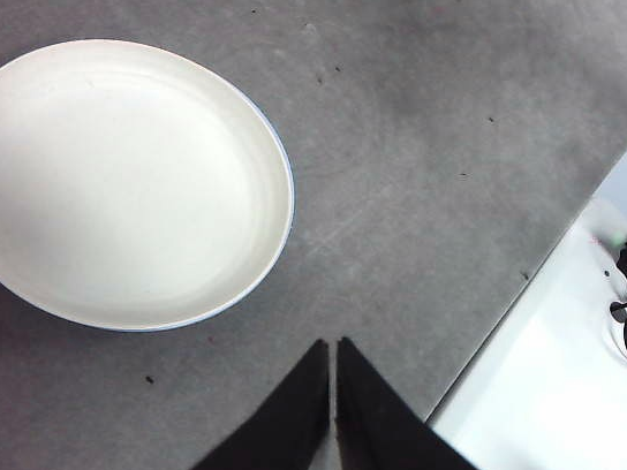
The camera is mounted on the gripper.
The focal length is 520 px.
Say whether point x=164, y=308 sits closer to the lens than point x=279, y=396 does. (Y/N) -> N
Between the white plate at x=119, y=182 and point x=612, y=169, which is nearer the lens? -> the white plate at x=119, y=182
How much distance separates the camera from point x=505, y=249? -> ~46 centimetres
How far does the camera sit from point x=445, y=60? -> ~52 centimetres
depth check: point x=529, y=381 beyond point x=229, y=380? (Y/N) -> Y
dist point x=164, y=308 to the white plate at x=119, y=182? -> ~9 centimetres
